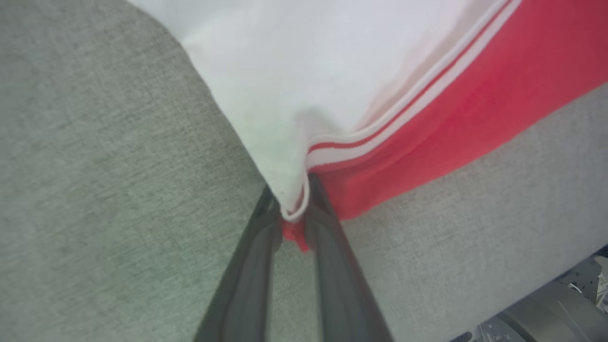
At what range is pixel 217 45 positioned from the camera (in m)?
0.077

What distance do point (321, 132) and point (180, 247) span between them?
0.074 meters

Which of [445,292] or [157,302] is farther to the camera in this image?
[445,292]

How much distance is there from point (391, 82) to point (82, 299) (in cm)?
15.6

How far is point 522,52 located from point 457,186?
61 mm

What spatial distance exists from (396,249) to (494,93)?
8.0 cm

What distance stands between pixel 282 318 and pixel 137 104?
113mm

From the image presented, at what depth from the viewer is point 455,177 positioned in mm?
105

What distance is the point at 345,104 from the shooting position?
8.5cm

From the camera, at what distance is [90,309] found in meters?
0.096

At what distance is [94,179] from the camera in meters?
0.085

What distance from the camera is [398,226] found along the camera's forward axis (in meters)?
0.107

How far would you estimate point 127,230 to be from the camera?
0.090m

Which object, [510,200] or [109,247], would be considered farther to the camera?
[510,200]

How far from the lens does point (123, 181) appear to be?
0.086 m

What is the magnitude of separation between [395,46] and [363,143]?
0.036m

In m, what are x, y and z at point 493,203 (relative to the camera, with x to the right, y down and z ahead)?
(0.094, 0.019, 0.112)

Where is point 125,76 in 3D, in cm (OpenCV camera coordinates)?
(-6.3, -3.1, 7.9)

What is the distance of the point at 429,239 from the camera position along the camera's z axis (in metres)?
0.112

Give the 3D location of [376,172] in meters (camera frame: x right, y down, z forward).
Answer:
(0.030, 0.003, 0.094)
